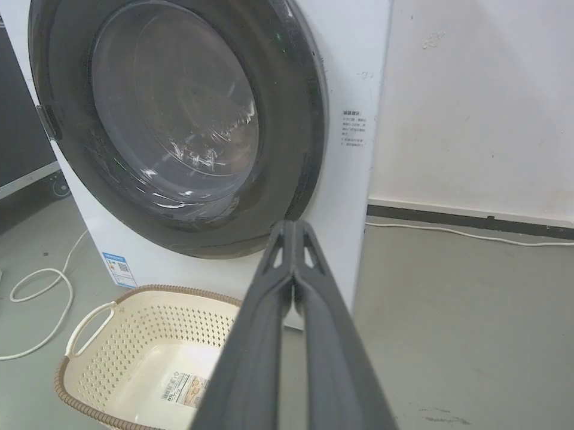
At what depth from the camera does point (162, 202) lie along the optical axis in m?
0.528

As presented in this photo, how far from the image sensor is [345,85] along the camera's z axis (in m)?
0.352

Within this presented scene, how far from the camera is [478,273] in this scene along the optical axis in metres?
0.795

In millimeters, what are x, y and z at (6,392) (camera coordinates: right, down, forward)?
(-572, 363, 563)

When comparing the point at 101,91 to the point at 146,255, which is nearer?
the point at 101,91

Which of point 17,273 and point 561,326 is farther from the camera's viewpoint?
point 17,273

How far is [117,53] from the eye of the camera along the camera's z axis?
0.444m

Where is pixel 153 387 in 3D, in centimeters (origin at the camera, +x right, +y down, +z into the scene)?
(-26.1, 33.9, 56.4)

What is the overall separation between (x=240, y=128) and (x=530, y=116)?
2.604ft

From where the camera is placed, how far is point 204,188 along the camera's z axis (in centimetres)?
54.0

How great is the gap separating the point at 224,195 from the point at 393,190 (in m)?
0.665

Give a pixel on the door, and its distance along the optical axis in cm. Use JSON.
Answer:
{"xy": [174, 119], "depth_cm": 49.6}

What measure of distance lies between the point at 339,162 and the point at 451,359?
500 millimetres

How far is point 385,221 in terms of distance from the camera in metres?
1.017

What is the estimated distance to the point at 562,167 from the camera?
79.7cm

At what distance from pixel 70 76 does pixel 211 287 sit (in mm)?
463

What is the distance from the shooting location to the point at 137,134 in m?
0.529

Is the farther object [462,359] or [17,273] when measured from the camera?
[17,273]
